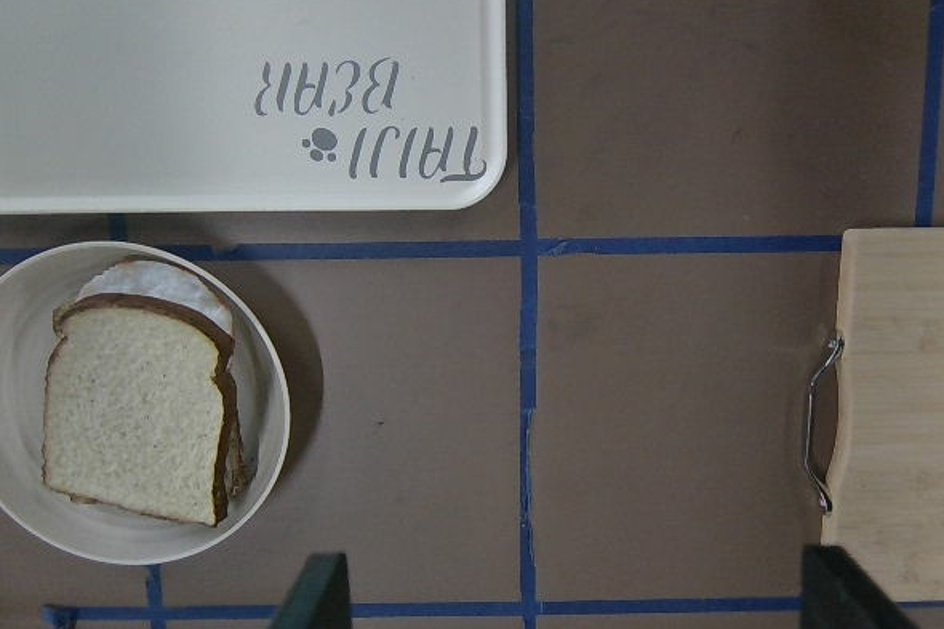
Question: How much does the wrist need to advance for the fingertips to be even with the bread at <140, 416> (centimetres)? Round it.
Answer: approx. 26 cm

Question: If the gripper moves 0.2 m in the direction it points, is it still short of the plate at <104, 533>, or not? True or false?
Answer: true

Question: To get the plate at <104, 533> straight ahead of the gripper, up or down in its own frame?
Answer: down

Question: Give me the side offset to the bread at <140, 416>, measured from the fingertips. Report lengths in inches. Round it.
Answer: left 9 in

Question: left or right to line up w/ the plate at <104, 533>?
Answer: left

